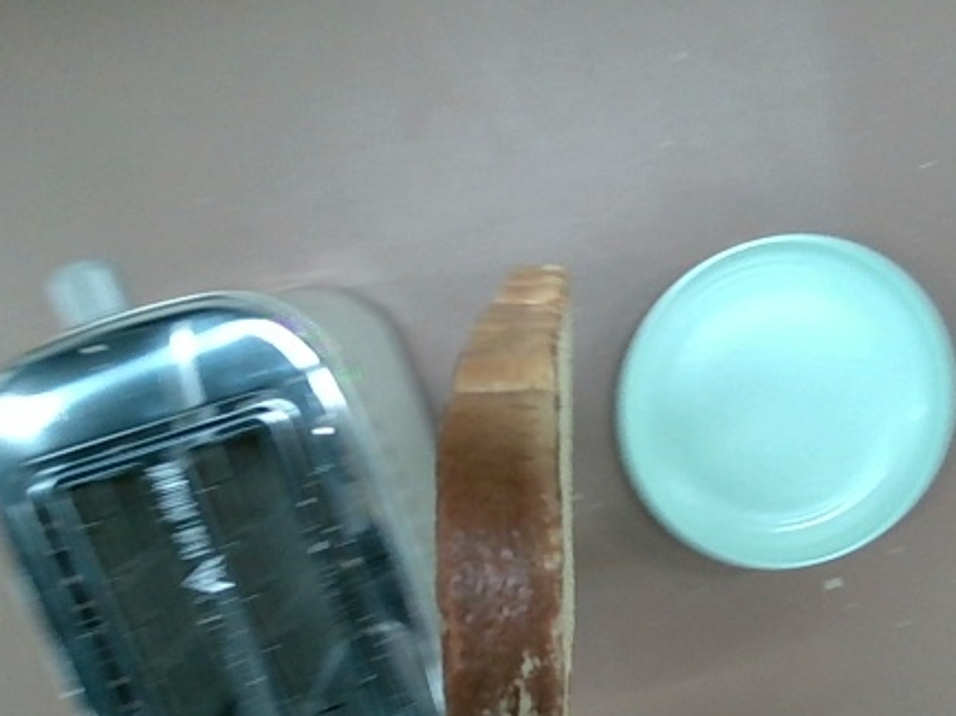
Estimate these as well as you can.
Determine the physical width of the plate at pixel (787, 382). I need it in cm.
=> Approx. 20.3cm
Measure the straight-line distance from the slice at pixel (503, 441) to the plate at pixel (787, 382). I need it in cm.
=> Approx. 42.5cm
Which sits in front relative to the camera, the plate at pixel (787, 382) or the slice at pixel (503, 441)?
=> The slice
